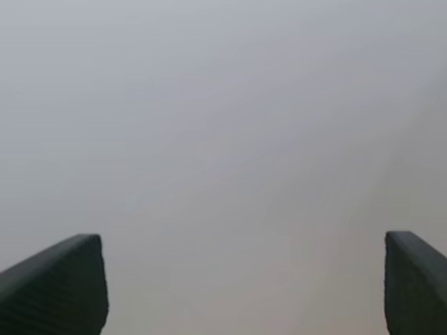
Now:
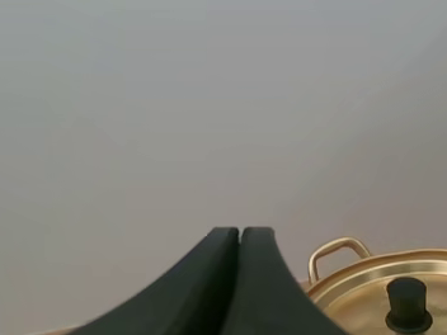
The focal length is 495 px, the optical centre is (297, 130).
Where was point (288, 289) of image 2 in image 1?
on the gripper
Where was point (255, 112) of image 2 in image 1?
[248, 283]
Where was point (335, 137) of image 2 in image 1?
[307, 284]
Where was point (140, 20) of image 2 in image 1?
[155, 244]
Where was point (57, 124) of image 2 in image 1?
[108, 328]
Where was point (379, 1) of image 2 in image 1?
[316, 191]
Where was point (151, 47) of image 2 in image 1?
[166, 260]
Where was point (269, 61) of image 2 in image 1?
[250, 247]
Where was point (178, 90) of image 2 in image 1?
[191, 283]
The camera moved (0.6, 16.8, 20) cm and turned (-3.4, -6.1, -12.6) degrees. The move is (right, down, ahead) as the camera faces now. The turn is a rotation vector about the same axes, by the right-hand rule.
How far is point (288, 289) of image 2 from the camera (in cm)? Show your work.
Match in image 1: it moves with the camera, so can't triangulate
Estimated depth: about 9.2 cm
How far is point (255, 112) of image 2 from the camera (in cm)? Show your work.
Match in image 1: (248, 283)
Lens distortion: small
Corrected for the turn = (248, 283) rotated by (3.4, 6.1, 12.6) degrees = (273, 242)
Shift in y = 242 - 112 = 130 px
Pixels from centre = 242 - 130 = 112 px
Depth = (focal length * move down - pixels from centre * move ahead) / shift = (495 * 16.8 - 112 * 20) / 130 = (8316 - 2240) / 130 = 6076 / 130 = 46.7 cm
